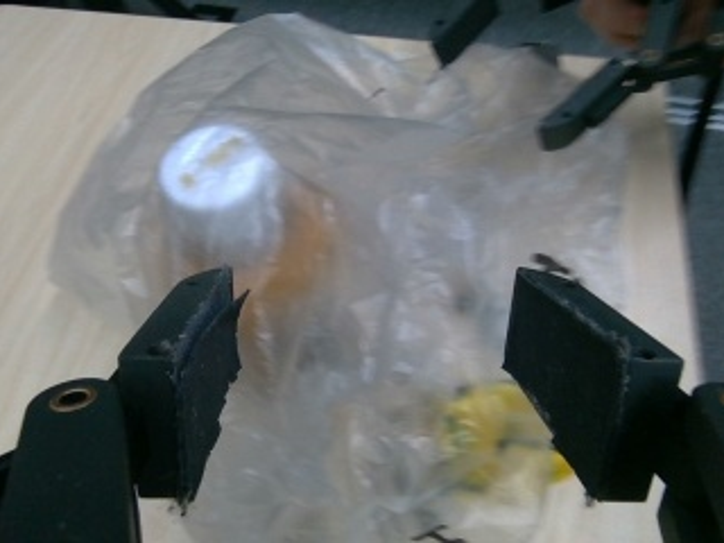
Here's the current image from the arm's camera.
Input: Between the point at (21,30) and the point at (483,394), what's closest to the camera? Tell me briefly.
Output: Pretty sure it's the point at (483,394).
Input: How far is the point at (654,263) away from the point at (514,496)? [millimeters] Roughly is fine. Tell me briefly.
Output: They're about 183 mm apart.
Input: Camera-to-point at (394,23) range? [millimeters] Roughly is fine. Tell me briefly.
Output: 1259 mm from the camera.
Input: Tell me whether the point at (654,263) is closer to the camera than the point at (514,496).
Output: No.
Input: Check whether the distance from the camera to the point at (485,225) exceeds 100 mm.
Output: Yes.
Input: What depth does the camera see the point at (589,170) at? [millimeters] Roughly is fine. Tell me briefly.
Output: It's about 282 mm away.
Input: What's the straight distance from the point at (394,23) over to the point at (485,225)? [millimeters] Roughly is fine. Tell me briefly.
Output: ~1167 mm
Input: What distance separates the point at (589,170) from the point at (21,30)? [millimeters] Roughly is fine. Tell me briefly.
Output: It's about 487 mm.
